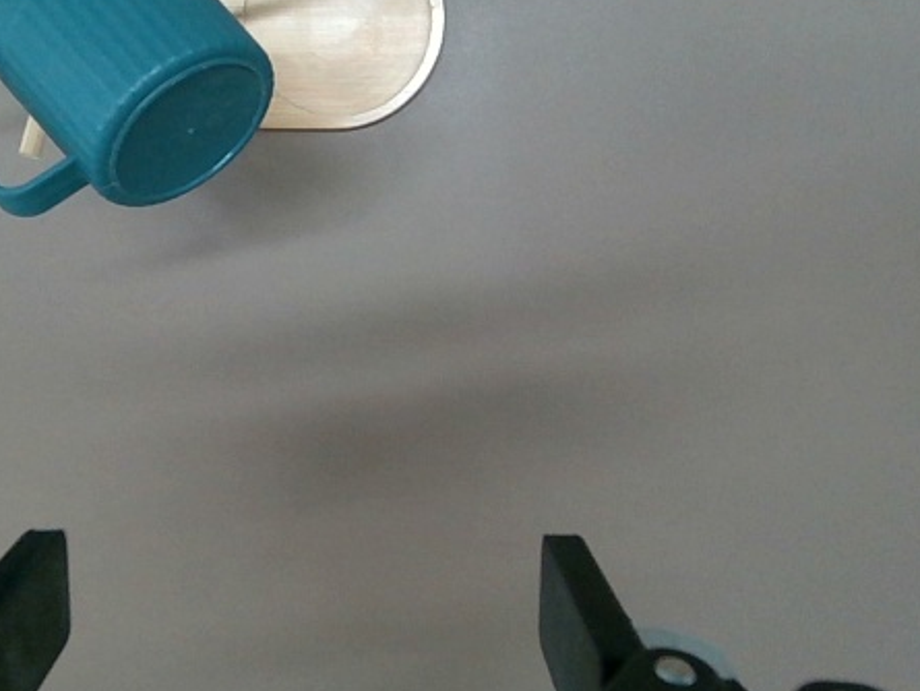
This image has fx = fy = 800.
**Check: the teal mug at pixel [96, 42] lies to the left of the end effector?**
yes

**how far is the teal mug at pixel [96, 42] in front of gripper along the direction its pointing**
about 0.100 meters

